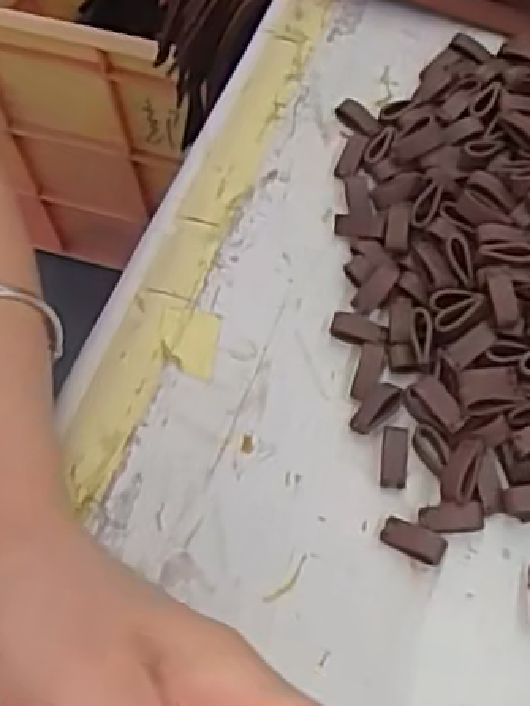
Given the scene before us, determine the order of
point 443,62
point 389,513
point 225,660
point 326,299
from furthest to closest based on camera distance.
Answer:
point 443,62 > point 326,299 > point 389,513 > point 225,660

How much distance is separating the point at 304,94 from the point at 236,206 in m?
0.072

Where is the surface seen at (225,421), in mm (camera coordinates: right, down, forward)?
(-14, 26, 348)

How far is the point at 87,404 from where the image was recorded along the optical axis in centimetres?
35.0

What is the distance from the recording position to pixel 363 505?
333 mm

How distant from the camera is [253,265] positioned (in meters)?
0.381

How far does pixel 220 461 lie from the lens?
34.1cm

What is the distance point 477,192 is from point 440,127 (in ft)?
0.148

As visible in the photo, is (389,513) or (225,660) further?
(389,513)

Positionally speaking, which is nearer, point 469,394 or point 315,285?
point 469,394

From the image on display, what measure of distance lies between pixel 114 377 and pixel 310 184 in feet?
0.405

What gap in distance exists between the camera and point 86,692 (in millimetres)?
224

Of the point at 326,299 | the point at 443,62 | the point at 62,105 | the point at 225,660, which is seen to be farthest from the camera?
the point at 62,105

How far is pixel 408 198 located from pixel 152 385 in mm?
134

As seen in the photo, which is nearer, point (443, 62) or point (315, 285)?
point (315, 285)

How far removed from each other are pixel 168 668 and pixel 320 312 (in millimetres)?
176

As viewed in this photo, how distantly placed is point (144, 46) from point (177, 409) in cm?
61.8

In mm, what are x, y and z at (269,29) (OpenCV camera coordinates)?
(3, -164, 442)

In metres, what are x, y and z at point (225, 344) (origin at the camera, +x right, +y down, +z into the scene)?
(-0.015, -0.004, 0.364)

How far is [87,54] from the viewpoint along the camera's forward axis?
36.05 inches

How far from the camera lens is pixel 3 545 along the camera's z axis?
0.251m

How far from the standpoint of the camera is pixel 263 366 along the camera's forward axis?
1.170 feet

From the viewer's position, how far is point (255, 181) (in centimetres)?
40.0
